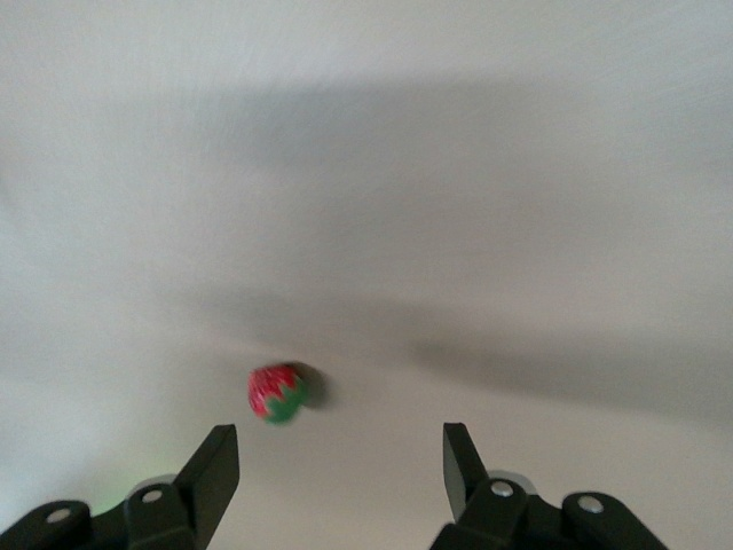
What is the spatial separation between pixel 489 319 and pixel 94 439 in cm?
34.6

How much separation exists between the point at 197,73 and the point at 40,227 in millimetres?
171

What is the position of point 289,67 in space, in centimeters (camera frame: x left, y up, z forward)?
(3.4, 9.0, 18.9)

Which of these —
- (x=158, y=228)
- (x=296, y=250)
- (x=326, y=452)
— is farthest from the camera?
(x=326, y=452)

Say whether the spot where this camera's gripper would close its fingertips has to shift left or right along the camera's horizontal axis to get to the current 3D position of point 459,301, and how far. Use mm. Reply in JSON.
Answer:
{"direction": "right", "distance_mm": 52}

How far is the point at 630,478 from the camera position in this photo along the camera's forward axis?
210 millimetres

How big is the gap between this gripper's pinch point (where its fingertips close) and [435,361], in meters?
0.075

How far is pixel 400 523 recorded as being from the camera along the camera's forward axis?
28.1 cm

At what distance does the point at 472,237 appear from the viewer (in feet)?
0.625

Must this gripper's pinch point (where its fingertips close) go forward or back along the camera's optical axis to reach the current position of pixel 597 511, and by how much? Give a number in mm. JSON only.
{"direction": "back", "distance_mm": 67}

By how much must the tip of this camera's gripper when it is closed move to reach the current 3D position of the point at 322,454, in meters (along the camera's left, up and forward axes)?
(0.019, -0.053, 0.116)

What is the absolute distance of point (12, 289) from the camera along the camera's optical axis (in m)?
0.327

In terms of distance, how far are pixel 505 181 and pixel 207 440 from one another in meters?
0.144

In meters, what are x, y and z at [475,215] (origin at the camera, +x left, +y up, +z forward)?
(-0.045, 0.026, 0.187)

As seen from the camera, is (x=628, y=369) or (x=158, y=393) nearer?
(x=628, y=369)

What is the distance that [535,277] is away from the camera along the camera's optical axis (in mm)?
188

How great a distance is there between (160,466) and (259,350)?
17.5 cm

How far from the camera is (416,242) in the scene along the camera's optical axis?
20.0cm

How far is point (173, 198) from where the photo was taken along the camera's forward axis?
0.778 feet

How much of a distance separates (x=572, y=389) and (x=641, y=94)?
0.125m

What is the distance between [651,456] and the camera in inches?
7.96

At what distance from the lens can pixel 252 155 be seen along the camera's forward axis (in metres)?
0.211

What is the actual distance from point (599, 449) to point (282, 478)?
0.202 meters

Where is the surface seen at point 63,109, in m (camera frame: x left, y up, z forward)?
(0.167, 0.091, 0.240)

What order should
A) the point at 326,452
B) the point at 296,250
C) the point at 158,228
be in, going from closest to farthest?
the point at 296,250 → the point at 158,228 → the point at 326,452

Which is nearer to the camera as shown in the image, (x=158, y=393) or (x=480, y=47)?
(x=480, y=47)
